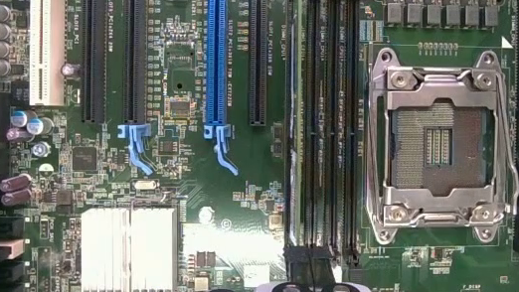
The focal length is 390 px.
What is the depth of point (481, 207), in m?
0.205
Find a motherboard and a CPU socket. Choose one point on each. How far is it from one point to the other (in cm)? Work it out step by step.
Motherboard: at (231, 200), depth ≈ 20.2 cm
CPU socket: at (438, 140), depth ≈ 20.6 cm
Gap across the image ≈ 11.3 cm
Depth gap = 20.6 - 20.2 = 0.4 cm
Total distance = √(gap across the image² + depth gap²) = √(11.3² + 0.4²) = 11.3 cm
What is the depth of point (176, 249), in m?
0.198
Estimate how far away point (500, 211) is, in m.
0.206
